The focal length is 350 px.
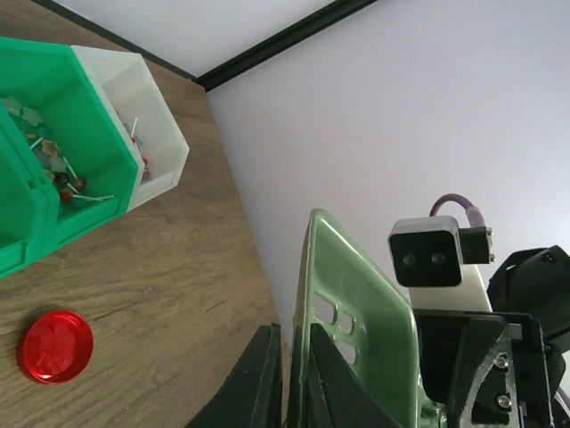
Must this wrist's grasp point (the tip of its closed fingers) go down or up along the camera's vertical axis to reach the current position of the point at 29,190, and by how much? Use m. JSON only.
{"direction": "up", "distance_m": 0.056}

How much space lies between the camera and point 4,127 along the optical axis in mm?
270

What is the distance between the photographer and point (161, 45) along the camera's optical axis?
672 millimetres

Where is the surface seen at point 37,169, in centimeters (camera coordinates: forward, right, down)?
(28.2, -20.5, -3.9)

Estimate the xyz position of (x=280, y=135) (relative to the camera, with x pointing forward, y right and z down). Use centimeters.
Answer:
(79.6, -1.8, -18.4)

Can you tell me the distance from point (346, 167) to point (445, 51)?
0.969ft

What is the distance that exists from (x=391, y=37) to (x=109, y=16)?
1.727 feet

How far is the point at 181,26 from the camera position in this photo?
2.104 feet

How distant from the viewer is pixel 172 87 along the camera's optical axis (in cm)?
67.1

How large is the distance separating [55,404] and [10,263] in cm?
13.5

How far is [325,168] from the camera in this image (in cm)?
76.5

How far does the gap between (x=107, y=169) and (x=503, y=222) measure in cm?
67.4

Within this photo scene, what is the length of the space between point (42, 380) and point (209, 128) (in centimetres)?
56.8

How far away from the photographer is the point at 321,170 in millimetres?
768

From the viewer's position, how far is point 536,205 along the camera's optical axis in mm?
642

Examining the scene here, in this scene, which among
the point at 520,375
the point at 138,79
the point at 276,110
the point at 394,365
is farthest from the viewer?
the point at 276,110

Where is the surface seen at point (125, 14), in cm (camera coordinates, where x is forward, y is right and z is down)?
(56.8, -27.0, -33.3)

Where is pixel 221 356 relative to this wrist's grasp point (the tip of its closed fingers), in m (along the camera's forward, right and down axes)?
(0.446, -0.106, 0.182)

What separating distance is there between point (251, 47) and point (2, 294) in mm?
680

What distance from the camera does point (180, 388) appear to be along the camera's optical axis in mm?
446

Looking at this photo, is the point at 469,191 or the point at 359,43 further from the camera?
the point at 359,43

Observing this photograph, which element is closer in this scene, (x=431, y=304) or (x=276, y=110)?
(x=431, y=304)

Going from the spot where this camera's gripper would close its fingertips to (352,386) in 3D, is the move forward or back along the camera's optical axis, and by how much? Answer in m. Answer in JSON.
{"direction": "back", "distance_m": 0.035}

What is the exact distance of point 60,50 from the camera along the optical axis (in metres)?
0.344

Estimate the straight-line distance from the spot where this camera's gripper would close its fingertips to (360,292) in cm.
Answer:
4.2

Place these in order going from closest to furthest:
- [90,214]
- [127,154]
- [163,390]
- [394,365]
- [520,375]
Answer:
[394,365] → [520,375] → [90,214] → [127,154] → [163,390]

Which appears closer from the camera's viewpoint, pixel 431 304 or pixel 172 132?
pixel 431 304
